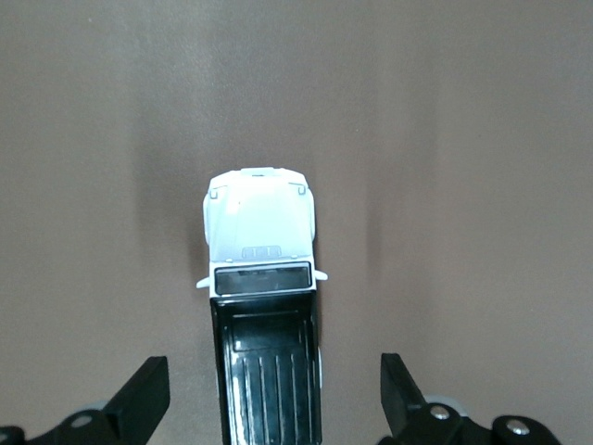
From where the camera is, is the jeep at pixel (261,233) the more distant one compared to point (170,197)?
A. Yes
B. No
B
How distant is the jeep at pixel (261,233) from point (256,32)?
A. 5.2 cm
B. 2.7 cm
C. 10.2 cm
C
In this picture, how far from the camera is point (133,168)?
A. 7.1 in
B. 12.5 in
A
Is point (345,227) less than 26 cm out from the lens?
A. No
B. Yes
B
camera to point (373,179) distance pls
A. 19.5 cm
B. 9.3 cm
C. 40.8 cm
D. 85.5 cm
A
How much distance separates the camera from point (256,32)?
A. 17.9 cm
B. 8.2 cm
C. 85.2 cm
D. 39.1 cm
A
